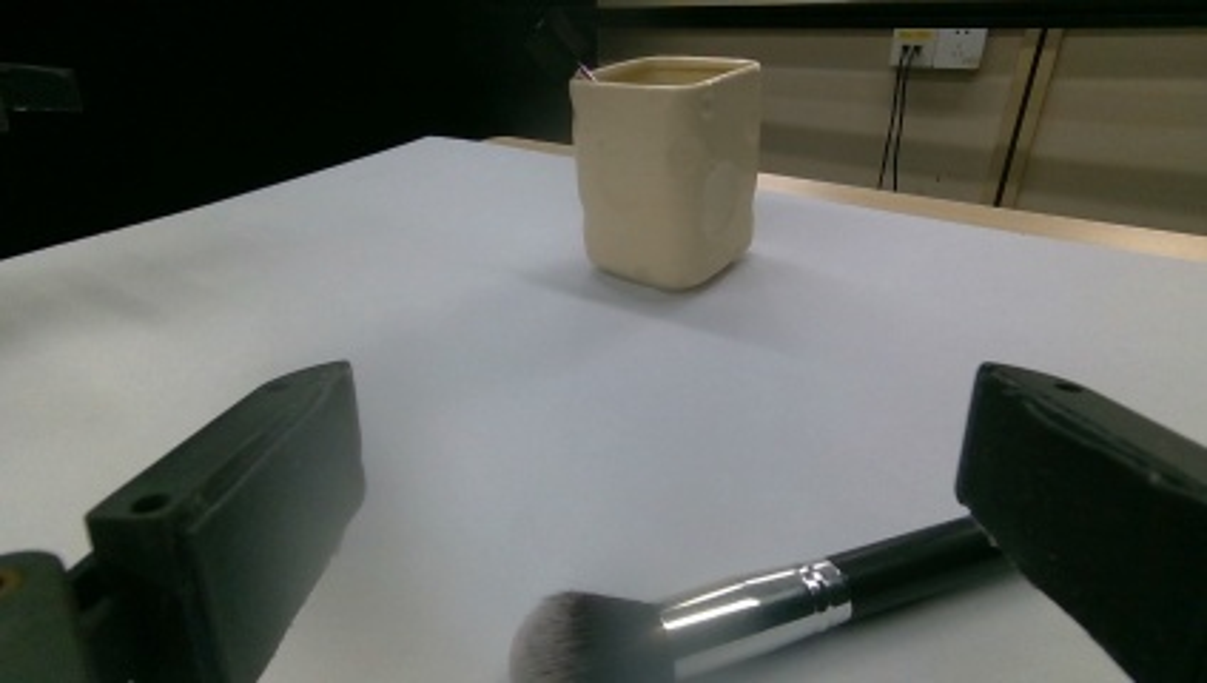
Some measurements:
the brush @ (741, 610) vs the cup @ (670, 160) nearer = brush
